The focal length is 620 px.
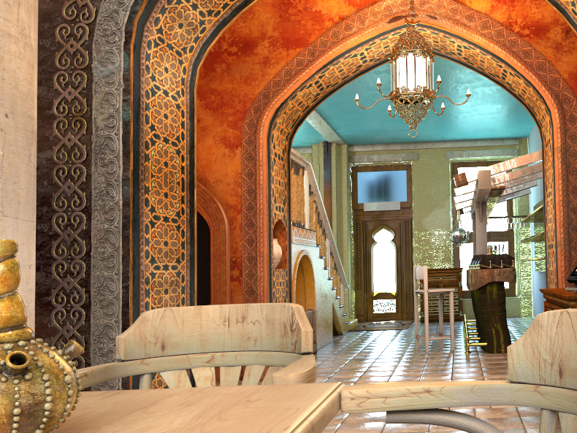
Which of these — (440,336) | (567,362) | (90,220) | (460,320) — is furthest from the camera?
(460,320)

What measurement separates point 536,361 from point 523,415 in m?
4.13

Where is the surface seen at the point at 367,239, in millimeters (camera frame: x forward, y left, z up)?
(15679, -1961, -585)

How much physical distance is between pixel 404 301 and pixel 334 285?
3378mm

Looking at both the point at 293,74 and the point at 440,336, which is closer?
the point at 293,74

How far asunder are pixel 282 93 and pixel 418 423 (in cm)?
693

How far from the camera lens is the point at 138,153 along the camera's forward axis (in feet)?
16.6

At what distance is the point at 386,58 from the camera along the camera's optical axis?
28.7 ft

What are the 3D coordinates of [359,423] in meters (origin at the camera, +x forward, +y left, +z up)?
(5.17, -0.61, -1.73)

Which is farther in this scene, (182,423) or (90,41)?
(90,41)

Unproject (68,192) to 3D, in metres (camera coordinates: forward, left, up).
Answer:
(5.03, 1.53, 0.17)

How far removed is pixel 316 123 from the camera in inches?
523

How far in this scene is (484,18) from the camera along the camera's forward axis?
7456 millimetres

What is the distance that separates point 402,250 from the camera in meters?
15.4

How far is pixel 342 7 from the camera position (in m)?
7.89

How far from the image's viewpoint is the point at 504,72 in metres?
7.84

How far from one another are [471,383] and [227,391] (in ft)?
1.84

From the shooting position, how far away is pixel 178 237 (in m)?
5.65

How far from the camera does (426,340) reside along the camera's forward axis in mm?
9144

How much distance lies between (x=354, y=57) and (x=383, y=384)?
735 centimetres

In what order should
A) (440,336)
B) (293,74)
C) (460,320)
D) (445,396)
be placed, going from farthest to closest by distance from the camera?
(460,320) → (440,336) → (293,74) → (445,396)

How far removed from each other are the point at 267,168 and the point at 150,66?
2.97 m

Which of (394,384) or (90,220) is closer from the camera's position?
(394,384)
